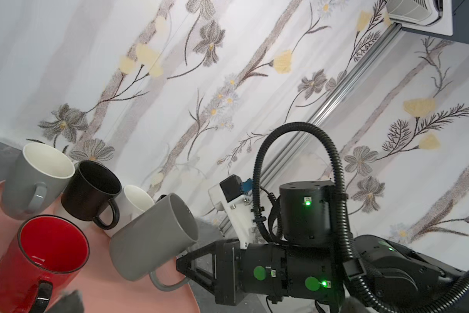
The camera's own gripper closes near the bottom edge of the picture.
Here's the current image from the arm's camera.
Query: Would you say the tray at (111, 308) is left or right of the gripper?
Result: left
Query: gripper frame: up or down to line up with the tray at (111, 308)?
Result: down
